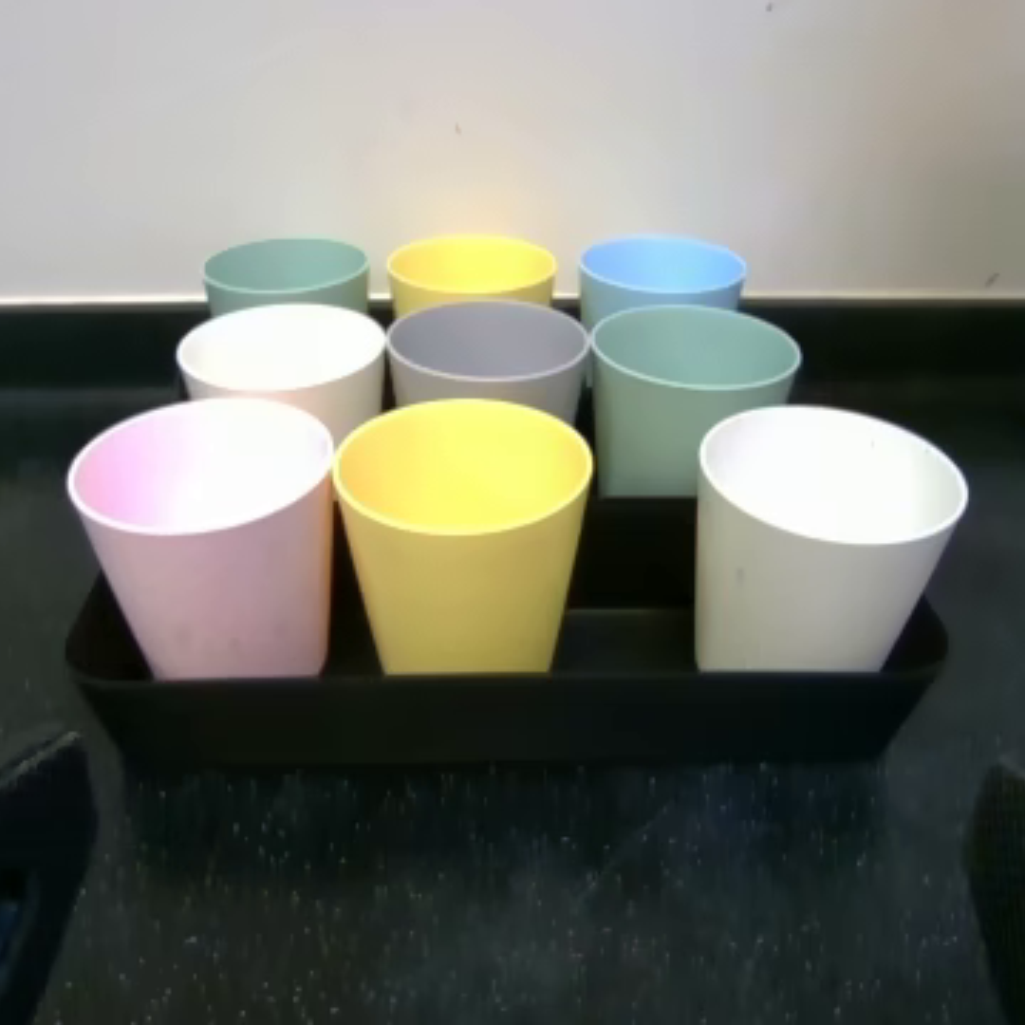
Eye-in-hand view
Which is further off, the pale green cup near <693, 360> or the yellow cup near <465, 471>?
That's the pale green cup.

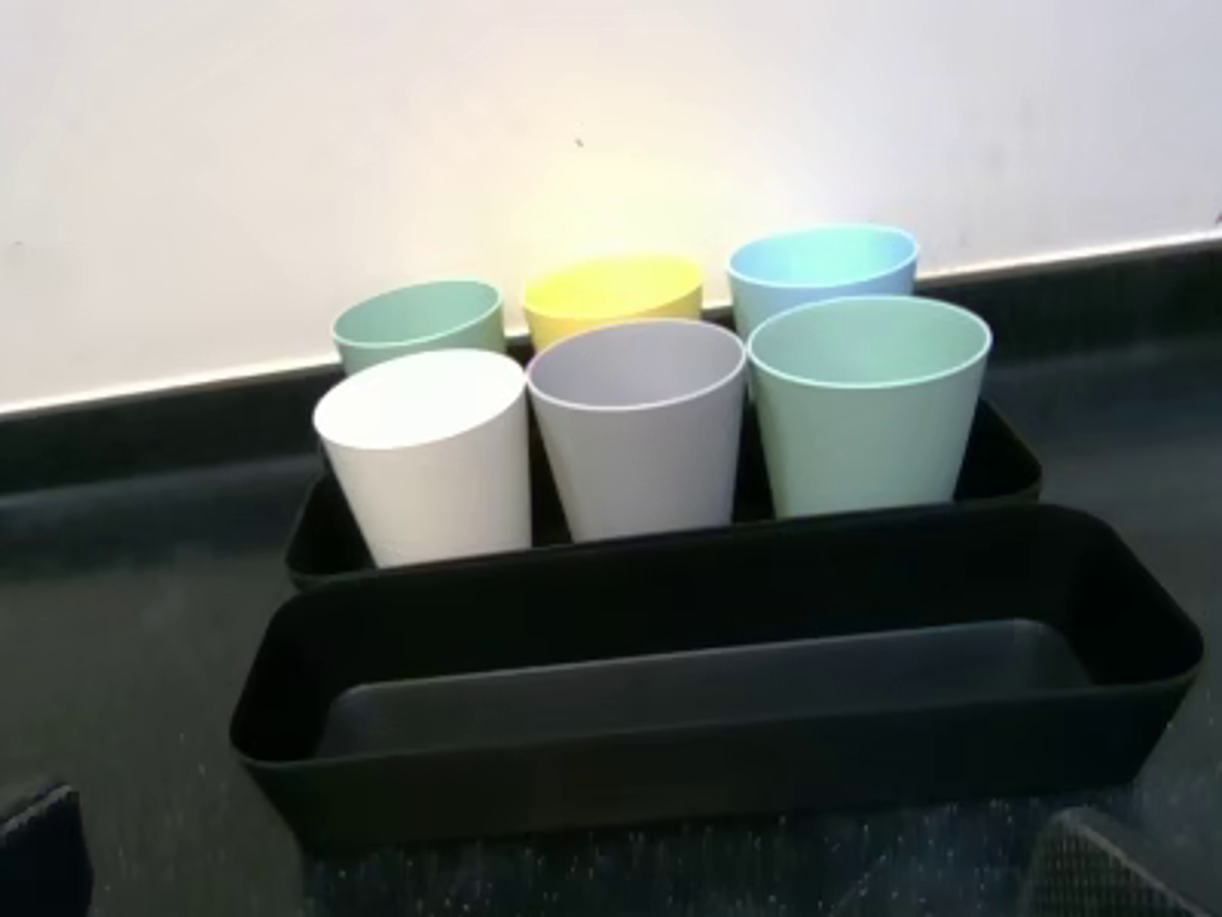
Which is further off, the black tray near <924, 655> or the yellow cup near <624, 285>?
That's the yellow cup.

